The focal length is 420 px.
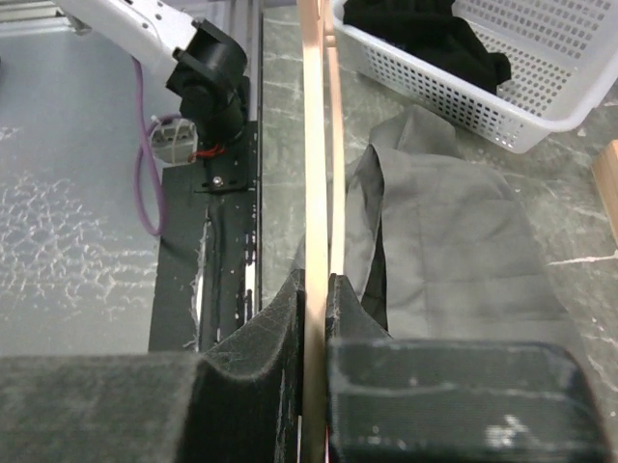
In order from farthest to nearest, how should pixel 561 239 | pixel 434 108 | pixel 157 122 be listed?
pixel 157 122, pixel 434 108, pixel 561 239

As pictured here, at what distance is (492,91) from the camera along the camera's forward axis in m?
0.528

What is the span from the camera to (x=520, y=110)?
432 mm

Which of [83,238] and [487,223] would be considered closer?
[487,223]

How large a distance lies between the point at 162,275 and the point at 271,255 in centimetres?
12.9

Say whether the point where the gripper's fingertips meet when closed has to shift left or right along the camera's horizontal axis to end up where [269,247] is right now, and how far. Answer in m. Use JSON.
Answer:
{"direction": "left", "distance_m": 0.052}

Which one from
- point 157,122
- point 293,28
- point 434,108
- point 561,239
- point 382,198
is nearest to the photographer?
point 382,198

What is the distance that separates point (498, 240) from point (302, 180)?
25.2 cm

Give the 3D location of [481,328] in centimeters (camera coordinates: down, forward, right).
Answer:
(9.3, 39.1, 16.6)

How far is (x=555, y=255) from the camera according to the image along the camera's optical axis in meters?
0.464

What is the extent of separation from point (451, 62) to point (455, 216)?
0.220 m

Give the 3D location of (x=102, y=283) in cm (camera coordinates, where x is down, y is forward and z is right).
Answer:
(6.1, 51.1, -24.2)

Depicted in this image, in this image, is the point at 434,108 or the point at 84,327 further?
the point at 434,108

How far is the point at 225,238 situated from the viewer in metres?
0.520

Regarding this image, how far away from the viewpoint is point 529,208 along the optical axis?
49.3cm

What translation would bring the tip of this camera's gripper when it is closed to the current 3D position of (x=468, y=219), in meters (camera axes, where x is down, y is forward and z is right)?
(-0.031, 0.282, 0.163)

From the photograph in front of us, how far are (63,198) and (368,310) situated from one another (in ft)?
1.417

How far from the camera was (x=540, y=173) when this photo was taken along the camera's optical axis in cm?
51.3

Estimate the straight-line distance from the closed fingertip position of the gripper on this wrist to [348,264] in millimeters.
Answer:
275

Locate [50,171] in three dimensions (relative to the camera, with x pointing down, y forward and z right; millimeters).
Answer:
(-83, 598, -353)

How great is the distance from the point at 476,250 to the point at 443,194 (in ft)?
0.221

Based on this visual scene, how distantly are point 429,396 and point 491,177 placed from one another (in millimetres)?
466

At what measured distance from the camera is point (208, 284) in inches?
19.49

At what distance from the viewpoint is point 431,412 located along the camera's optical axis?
1.17 inches

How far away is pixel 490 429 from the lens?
29 millimetres

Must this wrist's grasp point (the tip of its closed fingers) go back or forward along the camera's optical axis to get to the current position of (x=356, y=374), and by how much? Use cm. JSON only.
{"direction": "back", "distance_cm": 11.7}

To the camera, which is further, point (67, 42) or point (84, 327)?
point (67, 42)
